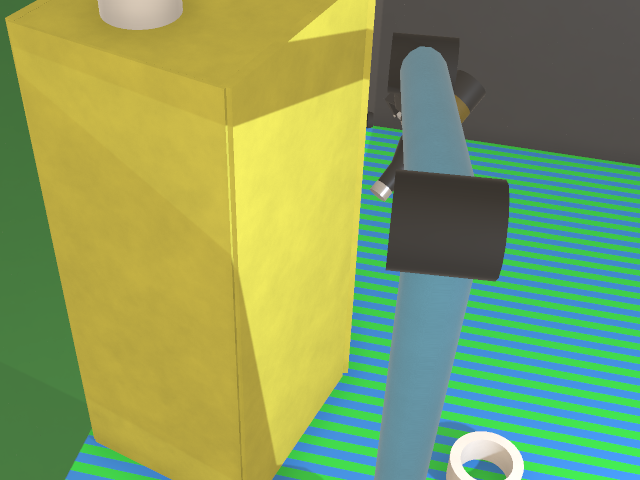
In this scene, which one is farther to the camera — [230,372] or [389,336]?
[389,336]

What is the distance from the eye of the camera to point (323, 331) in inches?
51.93

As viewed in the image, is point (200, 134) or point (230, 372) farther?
point (230, 372)

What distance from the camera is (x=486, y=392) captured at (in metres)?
1.470

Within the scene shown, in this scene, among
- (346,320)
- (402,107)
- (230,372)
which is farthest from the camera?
(346,320)

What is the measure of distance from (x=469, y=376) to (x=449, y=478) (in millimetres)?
224

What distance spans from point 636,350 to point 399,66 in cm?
75.0

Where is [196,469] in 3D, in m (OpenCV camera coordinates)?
(-0.174, 0.324, 1.272)

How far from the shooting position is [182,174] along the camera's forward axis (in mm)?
929

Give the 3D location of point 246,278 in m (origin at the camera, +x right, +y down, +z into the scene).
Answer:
(-0.082, 0.043, 1.007)

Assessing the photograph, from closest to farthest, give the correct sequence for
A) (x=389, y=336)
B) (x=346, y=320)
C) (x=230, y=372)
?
(x=230, y=372) < (x=346, y=320) < (x=389, y=336)

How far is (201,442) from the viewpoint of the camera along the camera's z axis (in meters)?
1.222

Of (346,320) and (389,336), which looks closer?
(346,320)

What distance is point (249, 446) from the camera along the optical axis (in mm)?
1196

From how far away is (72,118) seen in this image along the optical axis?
3.157 feet

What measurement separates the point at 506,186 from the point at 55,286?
216.7 cm

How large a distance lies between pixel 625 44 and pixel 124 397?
121.2 centimetres

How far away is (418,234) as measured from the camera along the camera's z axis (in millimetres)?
640

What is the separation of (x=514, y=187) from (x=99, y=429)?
3.298ft

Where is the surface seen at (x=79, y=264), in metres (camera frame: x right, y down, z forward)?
(-0.298, 0.030, 1.116)

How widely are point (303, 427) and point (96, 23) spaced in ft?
2.353

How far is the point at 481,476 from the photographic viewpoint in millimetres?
1345

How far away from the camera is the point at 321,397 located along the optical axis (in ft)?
4.658
